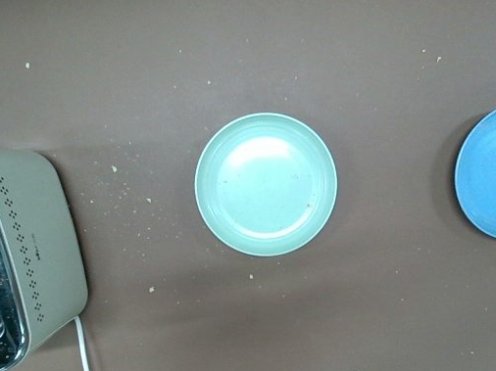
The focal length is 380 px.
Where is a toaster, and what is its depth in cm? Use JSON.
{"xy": [3, 195], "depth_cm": 39.6}
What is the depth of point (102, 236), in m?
0.557
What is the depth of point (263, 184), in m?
0.547
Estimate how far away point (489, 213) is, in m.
0.556
